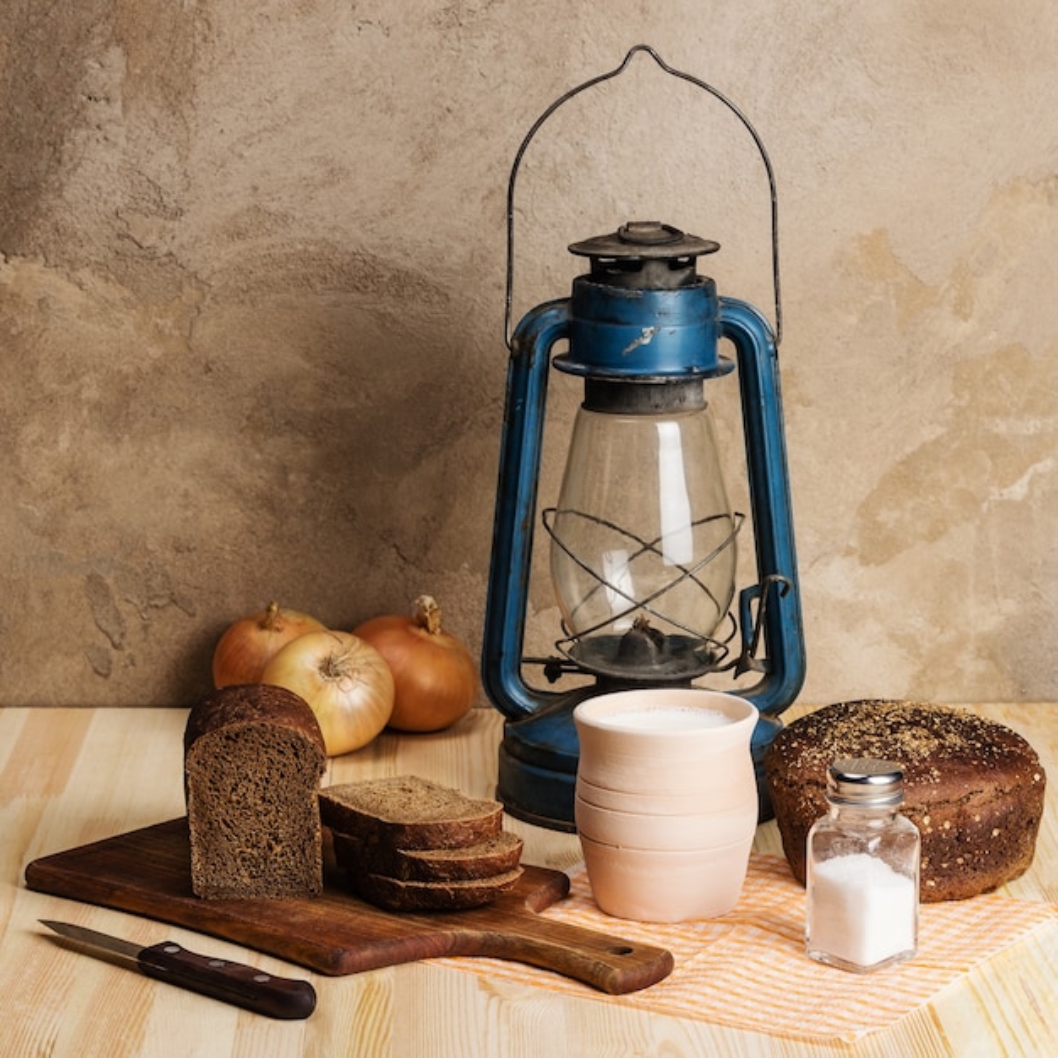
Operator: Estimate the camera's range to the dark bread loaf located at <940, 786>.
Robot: 1.23 m.
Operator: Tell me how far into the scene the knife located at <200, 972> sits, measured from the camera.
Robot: 1.14 m.
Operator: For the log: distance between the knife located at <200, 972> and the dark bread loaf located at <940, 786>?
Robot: 0.34 m.
